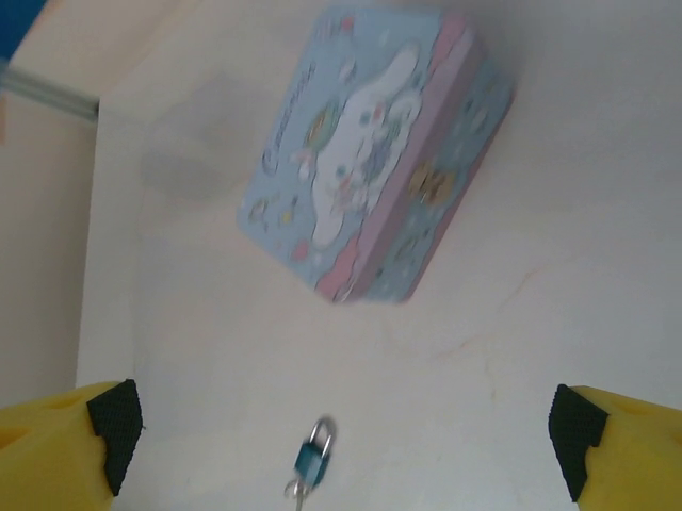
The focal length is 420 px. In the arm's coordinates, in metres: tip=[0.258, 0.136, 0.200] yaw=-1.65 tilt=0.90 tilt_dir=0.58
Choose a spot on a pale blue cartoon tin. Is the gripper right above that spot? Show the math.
Pale blue cartoon tin: at (399, 100)
Going straight down, the gripper lands at: (545, 367)
Error right in the picture ≈ -0.046 m
Error up in the picture ≈ 0.148 m
Picture right, in the arm's axes = (cos(yaw), sin(yaw)) = (cos(-1.65), sin(-1.65)) = (-0.079, -0.997)
Picture up, in the arm's axes = (-sin(yaw), cos(yaw)) = (0.997, -0.079)
Move = error right × picture right + error up × picture up = -0.046 × (-0.079, -0.997) + 0.148 × (0.997, -0.079) = (0.151, 0.034) m
New position = tip + move = (0.258, 0.136) + (0.151, 0.034) = (0.409, 0.170) m
Distance to move = √(0.151² + 0.034²) = 0.155 m
Lined up (within 0.02 m)? 0.155 ≥ 0.02, so no
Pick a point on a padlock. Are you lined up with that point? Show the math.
Padlock: at (311, 463)
Going straight down, the gripper lands at: (545, 367)
Error right in the picture ≈ -0.173 m
Error up in the picture ≈ -0.080 m
Picture right, in the arm's axes = (cos(yaw), sin(yaw)) = (cos(-1.65), sin(-1.65)) = (-0.079, -0.997)
Picture up, in the arm's axes = (-sin(yaw), cos(yaw)) = (0.997, -0.079)
Move = error right × picture right + error up × picture up = -0.173 × (-0.079, -0.997) + (-0.080) × (0.997, -0.079) = (-0.066, 0.179) m
New position = tip + move = (0.258, 0.136) + (-0.066, 0.179) = (0.192, 0.315) m
Distance to move = √((-0.066)² + 0.179²) = 0.191 m
Lined up (within 0.02 m)? 0.191 ≥ 0.02, so no
